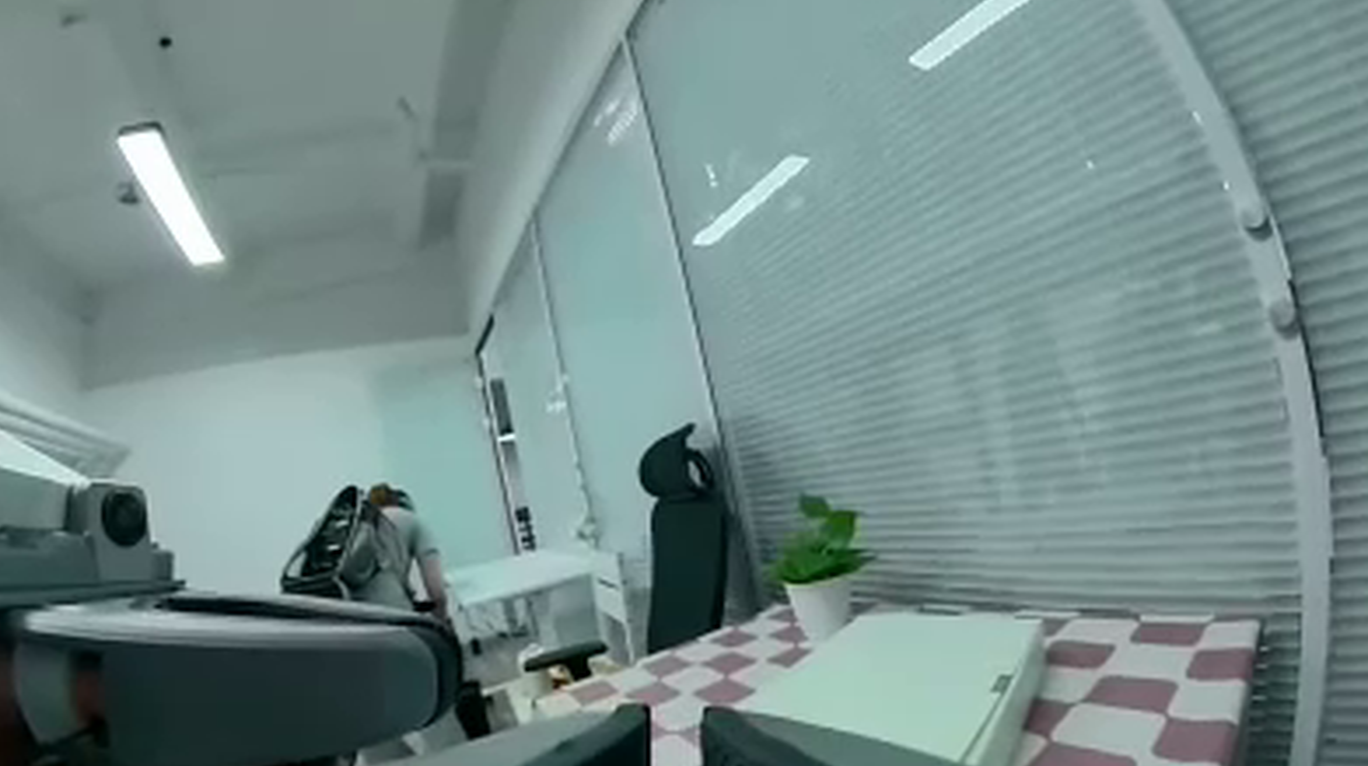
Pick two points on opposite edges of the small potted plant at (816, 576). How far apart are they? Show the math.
True size ≈ 19.9 cm
Endpoints: (798, 625), (842, 511)
Size in pixels = √((842 - 798)² + (625 - 511)²) = 122 px
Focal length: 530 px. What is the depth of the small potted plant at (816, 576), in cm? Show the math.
Depth = focal length · true size / size in pixels = 530 · 19.9 / 122 = 86.5 cm
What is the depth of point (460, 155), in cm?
316.0
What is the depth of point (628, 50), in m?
1.38
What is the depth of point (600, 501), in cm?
214.5
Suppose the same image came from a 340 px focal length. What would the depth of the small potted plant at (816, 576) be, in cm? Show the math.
Depth = focal length · true size / size in pixels = 340 · 19.9 / 122 = 55.5 cm
